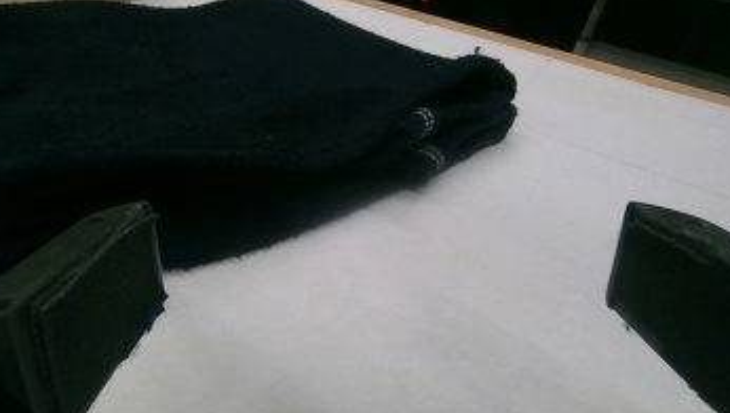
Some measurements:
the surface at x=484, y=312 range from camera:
16.7 centimeters
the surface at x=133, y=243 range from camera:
7.9 centimeters
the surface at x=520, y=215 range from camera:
21.7 centimeters
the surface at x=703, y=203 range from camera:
24.7 centimeters
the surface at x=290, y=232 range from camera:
18.6 centimeters
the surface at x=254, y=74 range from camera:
26.3 centimeters
